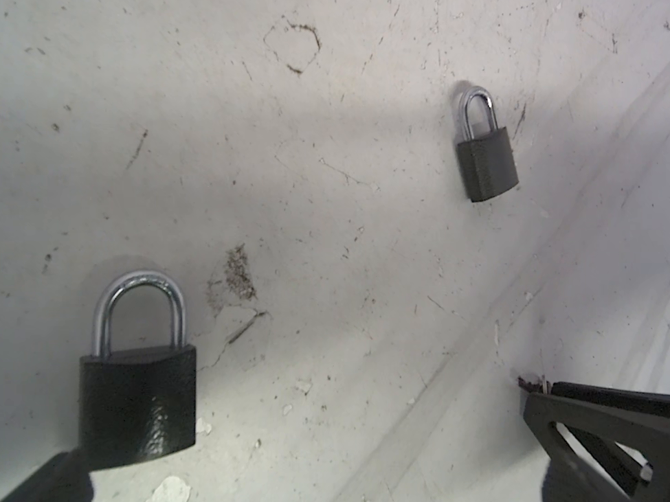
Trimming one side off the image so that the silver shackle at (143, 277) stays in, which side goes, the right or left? right
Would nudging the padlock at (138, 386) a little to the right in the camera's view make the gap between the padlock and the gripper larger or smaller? smaller
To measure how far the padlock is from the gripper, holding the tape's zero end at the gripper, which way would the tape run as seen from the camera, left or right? left
